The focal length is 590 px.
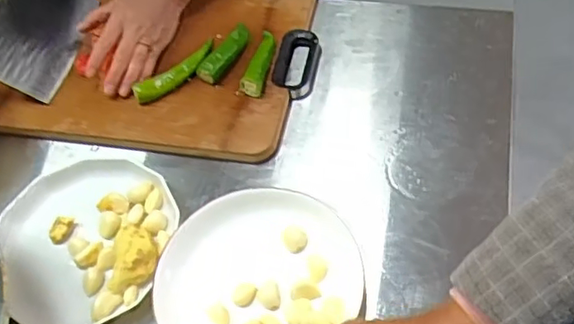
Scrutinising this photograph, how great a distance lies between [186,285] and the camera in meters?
0.57

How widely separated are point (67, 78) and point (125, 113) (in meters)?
0.11

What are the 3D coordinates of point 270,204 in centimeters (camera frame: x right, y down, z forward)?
(-1.7, 4.4, 61.2)

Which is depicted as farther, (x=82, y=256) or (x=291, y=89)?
(x=291, y=89)

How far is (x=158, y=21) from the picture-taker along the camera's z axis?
2.500ft

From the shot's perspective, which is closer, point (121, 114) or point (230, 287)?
point (230, 287)

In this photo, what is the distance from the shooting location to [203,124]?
2.298ft

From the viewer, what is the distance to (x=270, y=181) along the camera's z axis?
0.68m

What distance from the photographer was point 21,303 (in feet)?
2.02

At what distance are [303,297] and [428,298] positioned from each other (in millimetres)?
121

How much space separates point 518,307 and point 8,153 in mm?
635

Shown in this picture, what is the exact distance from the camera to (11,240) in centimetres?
64.8

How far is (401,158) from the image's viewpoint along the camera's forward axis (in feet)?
2.17

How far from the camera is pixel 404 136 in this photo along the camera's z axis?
2.250 ft

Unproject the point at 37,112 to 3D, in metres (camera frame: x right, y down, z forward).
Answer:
(-0.310, -0.062, 0.737)

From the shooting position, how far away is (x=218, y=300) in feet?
1.87

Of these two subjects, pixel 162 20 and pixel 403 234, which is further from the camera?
pixel 162 20

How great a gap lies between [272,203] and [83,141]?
0.866 ft

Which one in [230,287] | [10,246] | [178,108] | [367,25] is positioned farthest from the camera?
[367,25]

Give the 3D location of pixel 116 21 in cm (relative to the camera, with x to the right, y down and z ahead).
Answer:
(-20.9, -17.2, 72.7)

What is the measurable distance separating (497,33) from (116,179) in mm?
507

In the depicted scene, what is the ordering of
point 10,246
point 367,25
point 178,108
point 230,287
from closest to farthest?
point 230,287, point 10,246, point 178,108, point 367,25

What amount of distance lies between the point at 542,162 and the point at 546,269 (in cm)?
129.4
